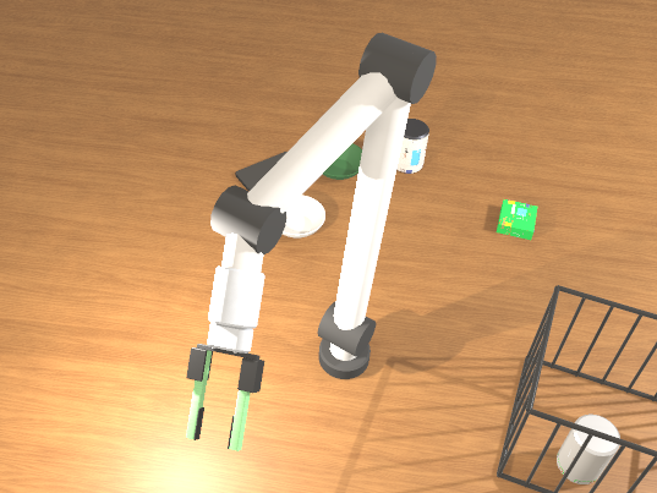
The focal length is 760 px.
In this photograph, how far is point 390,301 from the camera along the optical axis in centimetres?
152.3

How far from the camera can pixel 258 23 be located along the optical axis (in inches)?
86.41

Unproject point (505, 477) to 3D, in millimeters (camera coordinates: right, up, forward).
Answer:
(296, -386, 1270)

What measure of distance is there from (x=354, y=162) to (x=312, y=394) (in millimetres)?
634

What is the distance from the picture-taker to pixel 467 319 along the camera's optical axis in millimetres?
1501

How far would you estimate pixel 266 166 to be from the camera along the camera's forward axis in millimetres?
1767

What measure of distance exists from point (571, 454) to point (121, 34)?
1625 millimetres

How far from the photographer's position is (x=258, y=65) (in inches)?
80.91

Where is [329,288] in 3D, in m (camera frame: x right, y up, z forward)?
(0.002, -0.085, 1.540)

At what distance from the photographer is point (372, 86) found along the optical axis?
3.274 ft

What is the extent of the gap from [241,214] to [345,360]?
1.533ft

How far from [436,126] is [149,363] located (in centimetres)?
94.3

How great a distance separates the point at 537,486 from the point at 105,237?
3.232ft

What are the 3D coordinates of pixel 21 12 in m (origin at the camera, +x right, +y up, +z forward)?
(-0.899, 0.684, 2.190)

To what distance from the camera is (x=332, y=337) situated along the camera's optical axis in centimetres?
133.3

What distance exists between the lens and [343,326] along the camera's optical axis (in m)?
1.314

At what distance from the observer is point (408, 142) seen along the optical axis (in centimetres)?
171.2

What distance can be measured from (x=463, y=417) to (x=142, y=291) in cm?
67.0
